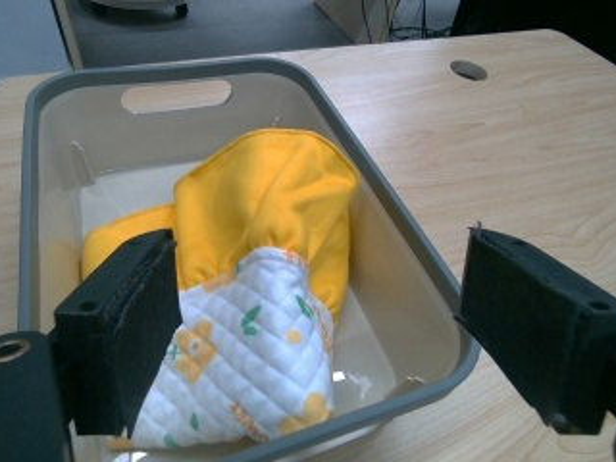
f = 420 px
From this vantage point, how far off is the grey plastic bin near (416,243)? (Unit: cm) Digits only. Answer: 23.0
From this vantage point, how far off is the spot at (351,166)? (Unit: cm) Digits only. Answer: 24.5
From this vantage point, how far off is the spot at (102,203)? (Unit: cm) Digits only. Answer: 31.3
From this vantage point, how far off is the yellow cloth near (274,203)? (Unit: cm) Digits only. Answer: 21.0
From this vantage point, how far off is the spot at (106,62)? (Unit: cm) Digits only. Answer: 138.9
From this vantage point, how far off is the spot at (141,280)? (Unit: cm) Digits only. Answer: 7.7
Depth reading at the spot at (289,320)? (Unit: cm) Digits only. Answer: 18.9
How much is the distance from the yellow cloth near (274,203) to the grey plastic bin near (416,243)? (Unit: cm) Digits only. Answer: 8.1
